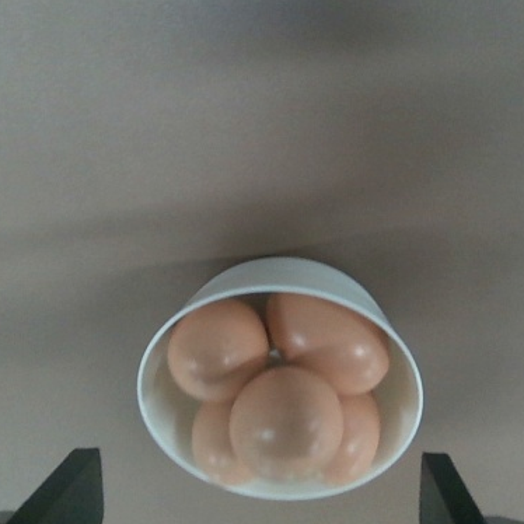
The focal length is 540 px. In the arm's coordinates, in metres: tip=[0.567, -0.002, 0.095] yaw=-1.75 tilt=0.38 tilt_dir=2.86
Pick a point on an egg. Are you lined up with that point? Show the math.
Egg: at (318, 335)
Where the gripper would land: (279, 343)
Error right in the image ≈ 0.015 m
Error up in the image ≈ 0.005 m
Image right, in the arm's axes = (cos(yaw), sin(yaw)) = (cos(-1.75), sin(-1.75)) = (-0.178, -0.984)
Image up, in the arm's axes = (-sin(yaw), cos(yaw)) = (0.984, -0.178)
Move = error right · image right + error up · image up = 0.015 · (-0.178, -0.984) + 0.005 · (0.984, -0.178) = (0.002, -0.016) m
New position = tip + move = (0.567, -0.002) + (0.002, -0.016) = (0.569, -0.018) m
Distance to move = √(0.002² + (-0.016)²) = 0.016 m
Lined up (within 0.02 m)? 0.016 < 0.02, so yes
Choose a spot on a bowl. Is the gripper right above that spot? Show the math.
Bowl: at (268, 272)
Where the gripper would land: (279, 343)
Error right in the image ≈ -0.005 m
Error up in the image ≈ 0.022 m
Image right, in the arm's axes = (cos(yaw), sin(yaw)) = (cos(-1.75), sin(-1.75)) = (-0.178, -0.984)
Image up, in the arm's axes = (-sin(yaw), cos(yaw)) = (0.984, -0.178)
Move = error right · image right + error up · image up = -0.005 · (-0.178, -0.984) + 0.022 · (0.984, -0.178) = (0.023, 0.001) m
New position = tip + move = (0.567, -0.002) + (0.023, 0.001) = (0.590, -0.001) m
Distance to move = √(0.023² + 0.001²) = 0.023 m
Lined up (within 0.02 m)? 0.023 ≥ 0.02, so no
